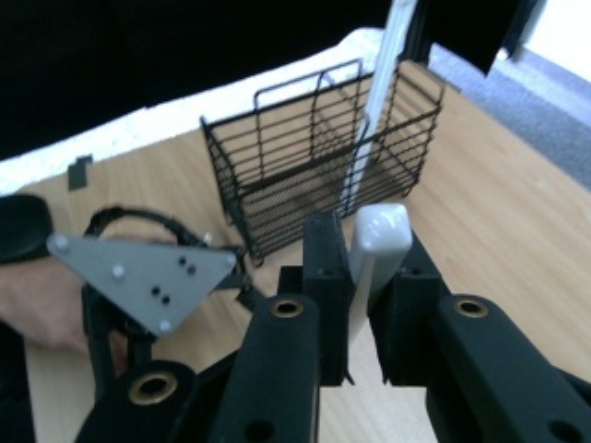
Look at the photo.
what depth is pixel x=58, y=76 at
108 cm
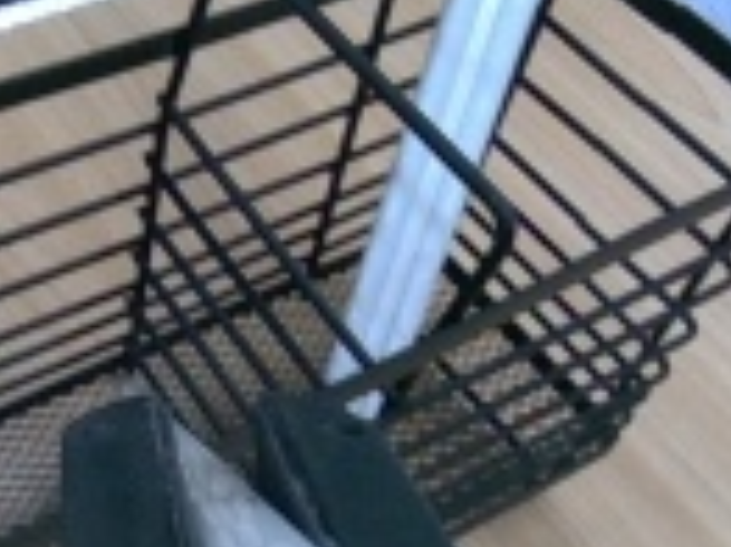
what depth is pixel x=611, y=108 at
45 cm
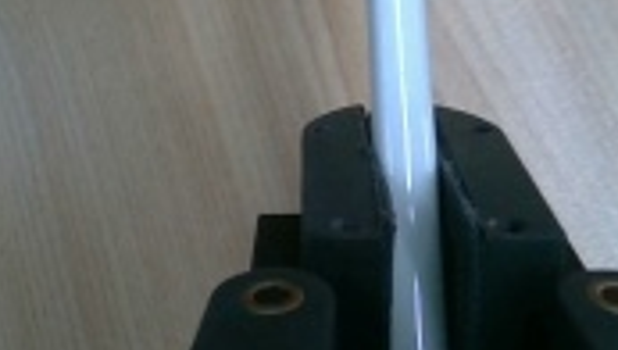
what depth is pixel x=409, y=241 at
9 cm
